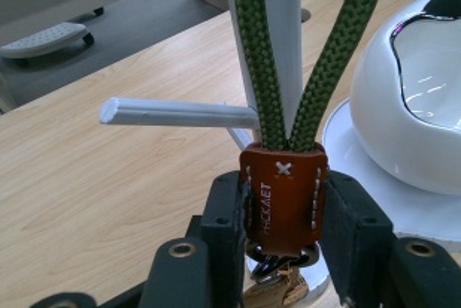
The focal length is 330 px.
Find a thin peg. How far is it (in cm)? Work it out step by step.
Pixel: (179, 112)
Edges: (100, 110), (255, 114)
Apparent size = √((255 - 100)² + (114 - 110)²) = 155 px
Real size ≈ 4.0 cm
Distance = focal length · real size / apparent size = 330 · 4.0 / 155 = 8.5 cm
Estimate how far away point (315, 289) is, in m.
0.197
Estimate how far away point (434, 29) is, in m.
0.225
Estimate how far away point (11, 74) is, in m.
1.897
